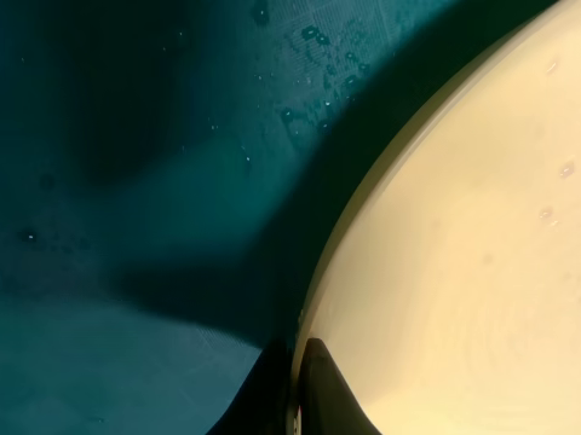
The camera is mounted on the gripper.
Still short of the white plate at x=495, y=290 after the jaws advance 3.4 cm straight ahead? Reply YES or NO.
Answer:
NO
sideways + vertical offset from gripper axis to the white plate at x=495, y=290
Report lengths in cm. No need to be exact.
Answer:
6 cm to the right, 1 cm up
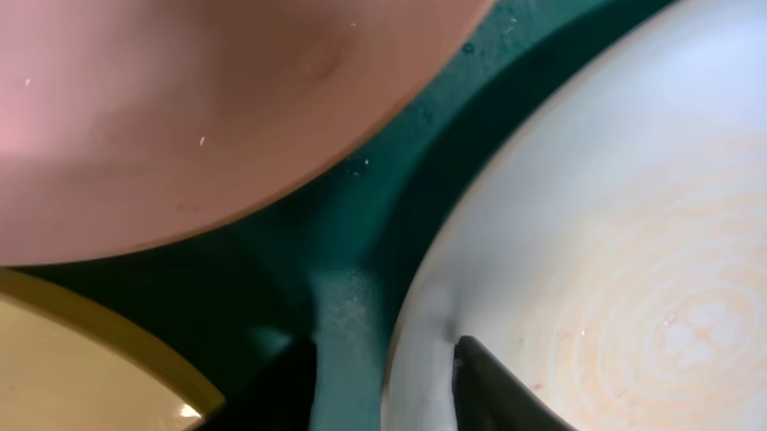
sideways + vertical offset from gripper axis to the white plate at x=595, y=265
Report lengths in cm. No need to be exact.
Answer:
6 cm to the right, 2 cm up
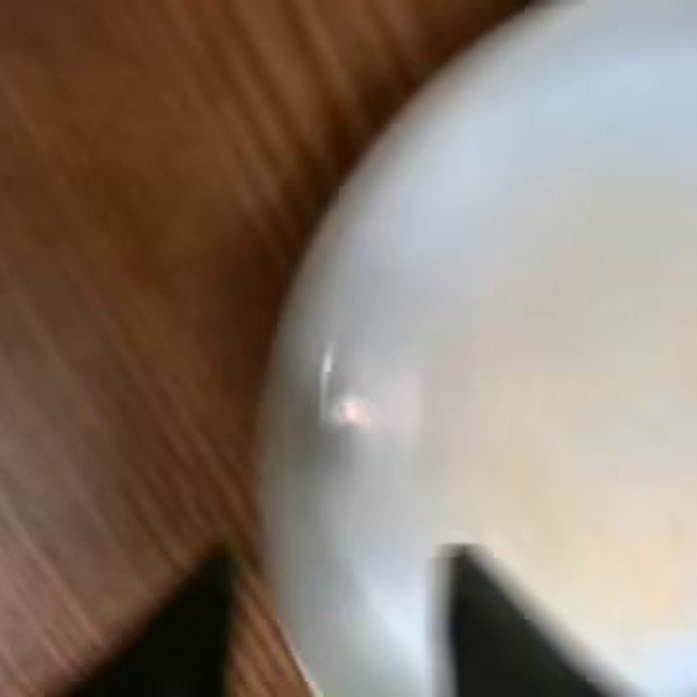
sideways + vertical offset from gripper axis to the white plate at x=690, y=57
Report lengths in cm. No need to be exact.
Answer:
7 cm to the right, 7 cm up
